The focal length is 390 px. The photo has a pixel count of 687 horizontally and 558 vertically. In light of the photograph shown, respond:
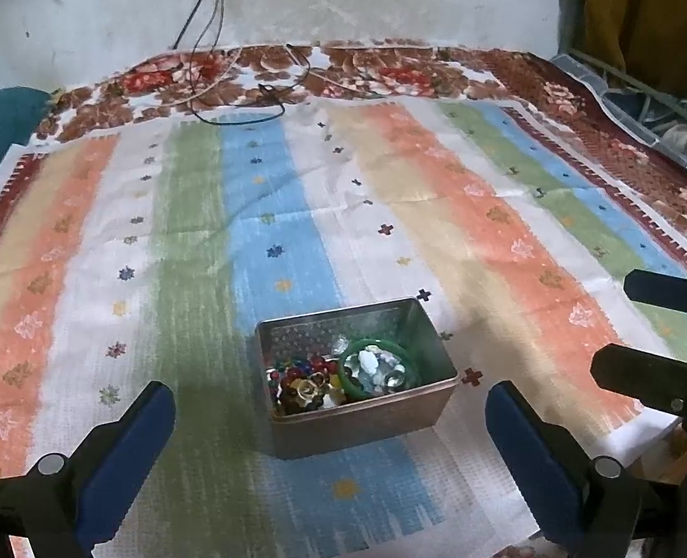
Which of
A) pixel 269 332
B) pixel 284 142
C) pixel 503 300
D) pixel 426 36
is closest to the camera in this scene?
pixel 269 332

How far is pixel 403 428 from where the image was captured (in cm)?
29.3

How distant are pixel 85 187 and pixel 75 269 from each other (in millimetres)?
224

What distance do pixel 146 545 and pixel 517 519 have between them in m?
0.279

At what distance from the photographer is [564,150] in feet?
2.590

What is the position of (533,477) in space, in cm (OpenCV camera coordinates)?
(4.7, 4.8, 7.7)

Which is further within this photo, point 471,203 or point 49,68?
point 49,68

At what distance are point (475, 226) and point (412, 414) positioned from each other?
32.2cm

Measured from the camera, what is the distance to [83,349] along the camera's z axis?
32.8 centimetres

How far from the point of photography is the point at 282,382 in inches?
12.77

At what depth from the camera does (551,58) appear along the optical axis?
1143 mm

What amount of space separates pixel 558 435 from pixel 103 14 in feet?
3.965

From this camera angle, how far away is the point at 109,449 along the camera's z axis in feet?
0.234

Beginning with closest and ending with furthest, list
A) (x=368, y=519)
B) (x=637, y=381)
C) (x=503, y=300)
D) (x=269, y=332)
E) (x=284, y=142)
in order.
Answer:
(x=637, y=381), (x=368, y=519), (x=269, y=332), (x=503, y=300), (x=284, y=142)

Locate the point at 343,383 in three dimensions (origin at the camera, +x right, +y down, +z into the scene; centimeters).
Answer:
(0.0, 9.0, 32.5)

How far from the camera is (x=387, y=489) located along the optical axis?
0.853 feet

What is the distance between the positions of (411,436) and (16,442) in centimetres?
36.3

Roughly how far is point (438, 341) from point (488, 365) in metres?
0.085

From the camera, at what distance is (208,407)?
301 millimetres

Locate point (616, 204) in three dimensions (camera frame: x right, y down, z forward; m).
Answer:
(0.546, -0.147, 0.621)

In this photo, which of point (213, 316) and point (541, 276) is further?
point (541, 276)

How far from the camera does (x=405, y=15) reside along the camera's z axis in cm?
96.5

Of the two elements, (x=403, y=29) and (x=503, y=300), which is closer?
(x=503, y=300)
